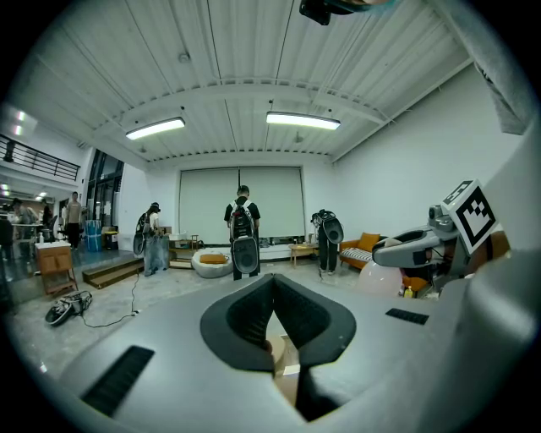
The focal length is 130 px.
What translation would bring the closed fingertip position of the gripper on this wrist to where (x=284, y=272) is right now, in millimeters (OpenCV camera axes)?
(291, 1192, 2426)

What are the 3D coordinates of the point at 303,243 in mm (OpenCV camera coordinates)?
(882, 787, 3224)

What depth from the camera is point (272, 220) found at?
349.8 cm

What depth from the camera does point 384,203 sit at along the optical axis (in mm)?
2050

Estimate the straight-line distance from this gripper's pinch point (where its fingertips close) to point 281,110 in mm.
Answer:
2556

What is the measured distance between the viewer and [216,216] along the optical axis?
11.029 ft

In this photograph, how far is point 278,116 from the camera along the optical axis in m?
1.56

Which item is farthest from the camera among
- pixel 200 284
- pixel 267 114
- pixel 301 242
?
pixel 301 242

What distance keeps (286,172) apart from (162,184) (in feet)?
12.05

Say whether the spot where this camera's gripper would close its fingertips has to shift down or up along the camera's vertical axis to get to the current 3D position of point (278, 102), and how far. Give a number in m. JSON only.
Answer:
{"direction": "up", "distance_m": 1.864}

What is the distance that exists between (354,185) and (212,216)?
3.87 metres

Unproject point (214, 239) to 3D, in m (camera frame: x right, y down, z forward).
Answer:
(-1.560, 0.716, 3.326)

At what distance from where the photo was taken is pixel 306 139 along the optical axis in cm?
278.9

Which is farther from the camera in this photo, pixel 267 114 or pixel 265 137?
pixel 265 137

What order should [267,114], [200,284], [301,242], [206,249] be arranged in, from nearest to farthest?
[267,114] → [200,284] → [206,249] → [301,242]

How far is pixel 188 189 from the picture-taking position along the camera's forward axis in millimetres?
3288

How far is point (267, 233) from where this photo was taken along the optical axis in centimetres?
346.6

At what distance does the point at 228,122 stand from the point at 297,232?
3.17 meters

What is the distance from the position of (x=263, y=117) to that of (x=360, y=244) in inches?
128.81

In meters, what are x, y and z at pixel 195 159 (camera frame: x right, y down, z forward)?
(-2.094, -1.538, 3.100)

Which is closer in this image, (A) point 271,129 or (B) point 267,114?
(B) point 267,114

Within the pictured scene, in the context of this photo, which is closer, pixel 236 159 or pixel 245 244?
pixel 245 244

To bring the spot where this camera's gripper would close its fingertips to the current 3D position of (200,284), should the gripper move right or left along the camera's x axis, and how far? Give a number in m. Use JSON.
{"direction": "left", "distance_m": 1.269}

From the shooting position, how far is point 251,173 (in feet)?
11.55

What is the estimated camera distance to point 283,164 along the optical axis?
3457 mm

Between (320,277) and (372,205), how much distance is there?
1.91m

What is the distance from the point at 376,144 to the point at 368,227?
1.86m
